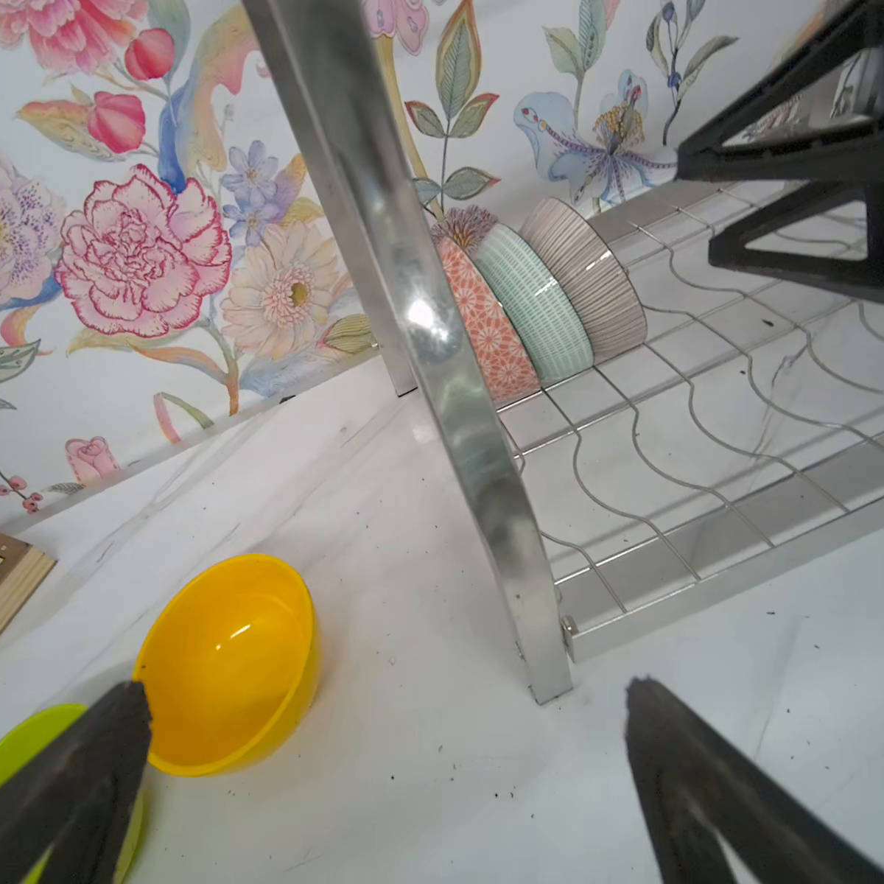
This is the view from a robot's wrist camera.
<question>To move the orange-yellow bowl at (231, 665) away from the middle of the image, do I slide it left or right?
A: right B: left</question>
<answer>B</answer>
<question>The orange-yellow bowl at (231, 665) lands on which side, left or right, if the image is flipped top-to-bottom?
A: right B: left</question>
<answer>B</answer>
